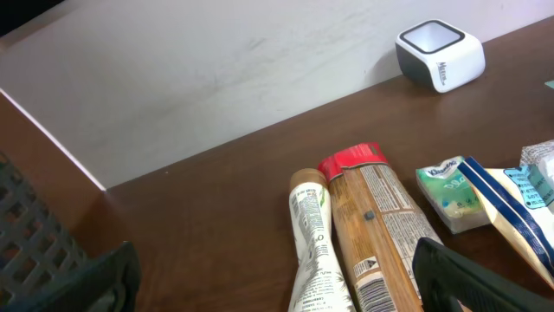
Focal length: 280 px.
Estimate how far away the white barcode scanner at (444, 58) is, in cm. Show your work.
Actual size ≈ 14.6 cm
Edges: (397, 36), (478, 75)
Size in the image = √((478 - 397)² + (75 - 36)²) = 90 px
Distance = focal length · actual size / size in the image = 280 · 14.6 / 90 = 45.4 cm
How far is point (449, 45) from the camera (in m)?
0.442
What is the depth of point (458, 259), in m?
0.077
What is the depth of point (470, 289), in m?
0.070
